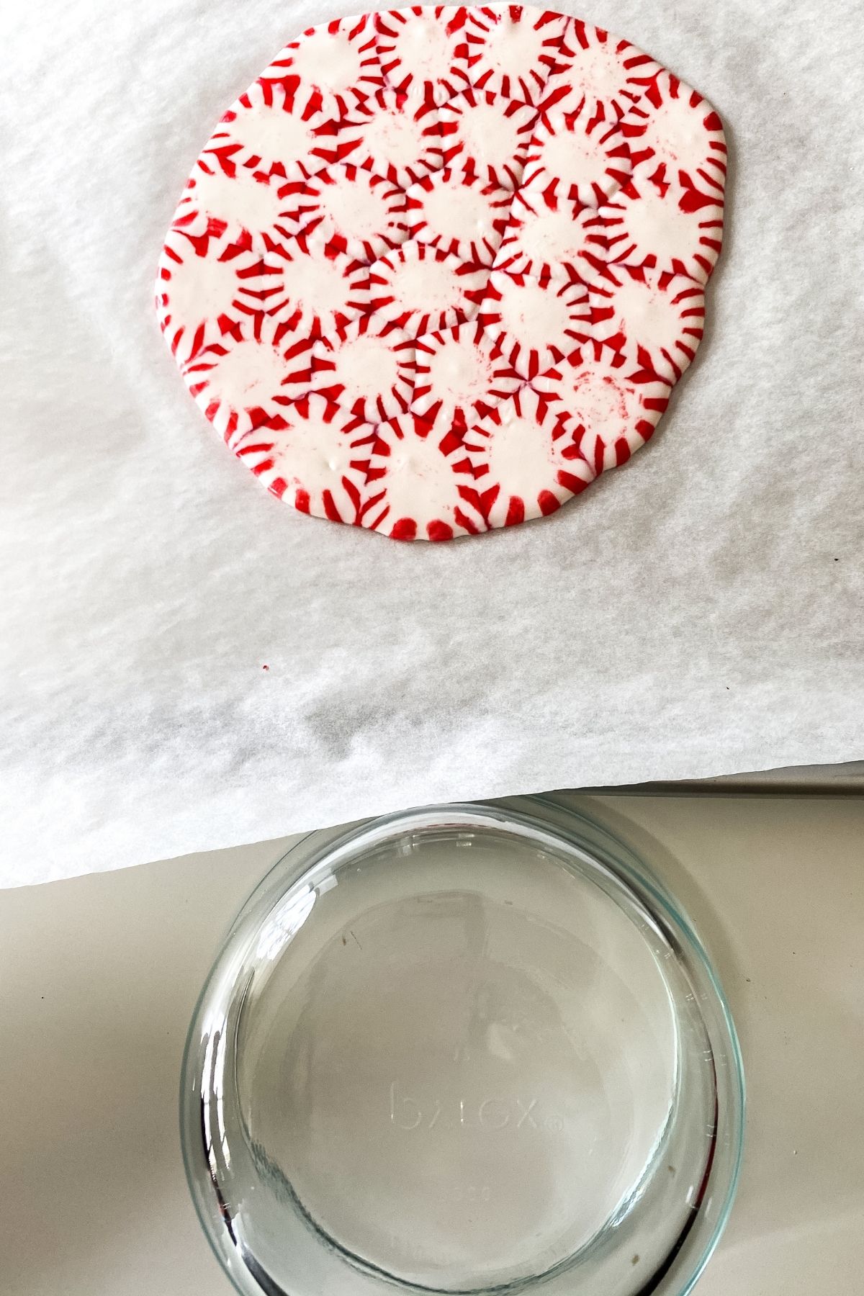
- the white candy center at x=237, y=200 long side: 0.023 m
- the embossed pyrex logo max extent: 0.044 m
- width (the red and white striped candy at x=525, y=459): 0.032 m
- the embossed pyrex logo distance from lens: 0.487 m
